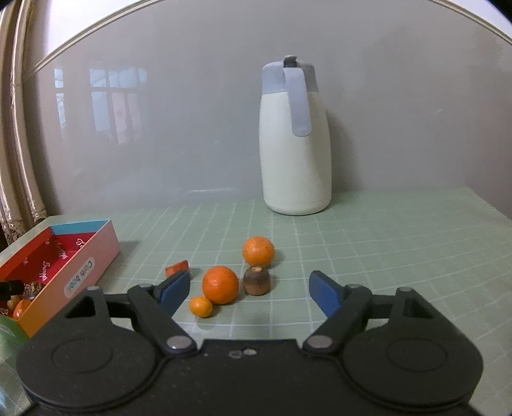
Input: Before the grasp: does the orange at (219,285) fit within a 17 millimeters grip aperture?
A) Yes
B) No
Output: B) No
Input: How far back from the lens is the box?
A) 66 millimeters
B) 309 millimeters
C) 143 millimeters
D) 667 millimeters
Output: B) 309 millimeters
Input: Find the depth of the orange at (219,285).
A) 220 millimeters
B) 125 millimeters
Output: A) 220 millimeters
